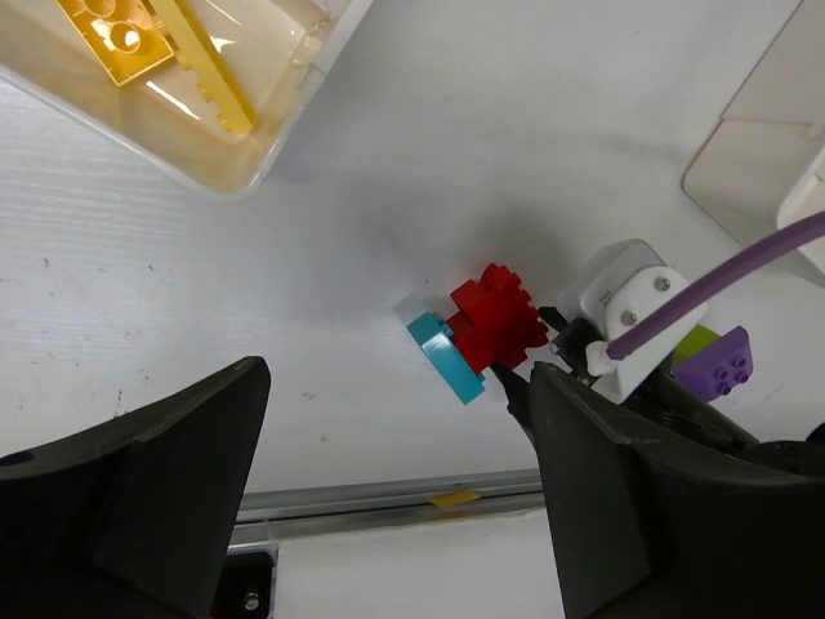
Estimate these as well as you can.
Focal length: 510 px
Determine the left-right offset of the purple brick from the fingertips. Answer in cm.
right by 22.5
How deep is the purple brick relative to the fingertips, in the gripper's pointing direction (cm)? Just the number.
12.0
